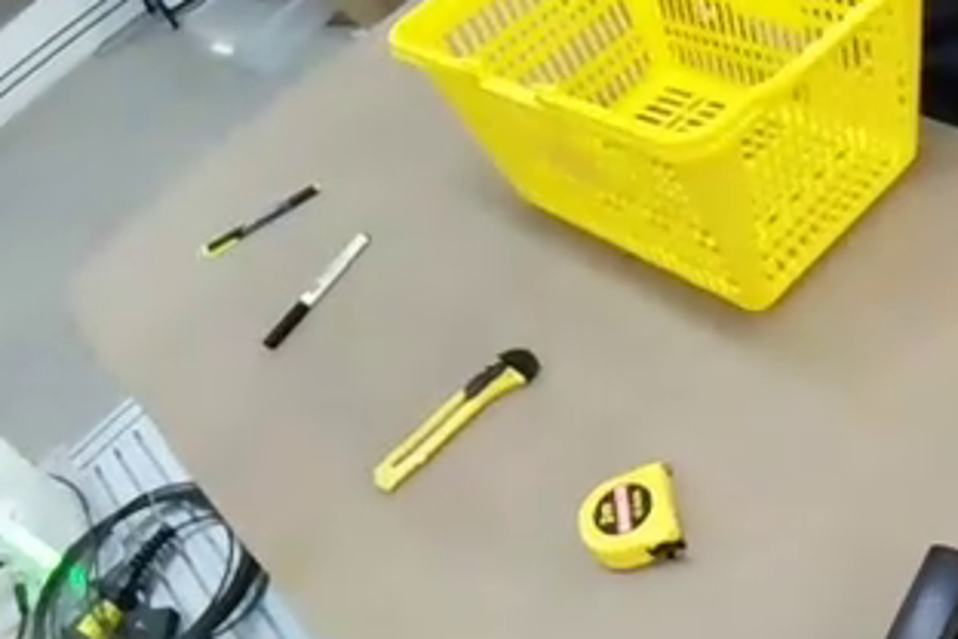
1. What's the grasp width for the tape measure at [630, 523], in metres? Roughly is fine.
roughly 0.06 m
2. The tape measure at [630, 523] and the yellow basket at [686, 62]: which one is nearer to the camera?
the tape measure
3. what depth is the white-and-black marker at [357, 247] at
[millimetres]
roughly 983 mm
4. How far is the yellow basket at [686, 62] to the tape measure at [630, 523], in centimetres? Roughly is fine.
roughly 47 cm
